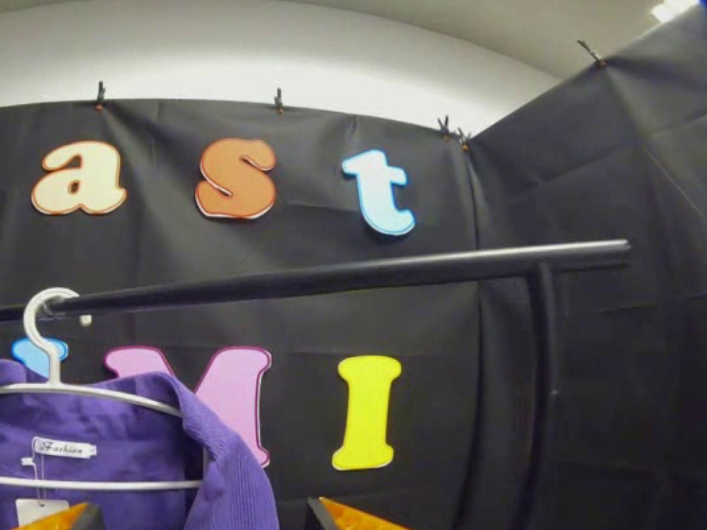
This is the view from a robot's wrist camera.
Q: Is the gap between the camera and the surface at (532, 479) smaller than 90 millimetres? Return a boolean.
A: false
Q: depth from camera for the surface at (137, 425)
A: ~303 millimetres
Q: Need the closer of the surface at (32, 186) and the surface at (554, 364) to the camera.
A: the surface at (554, 364)
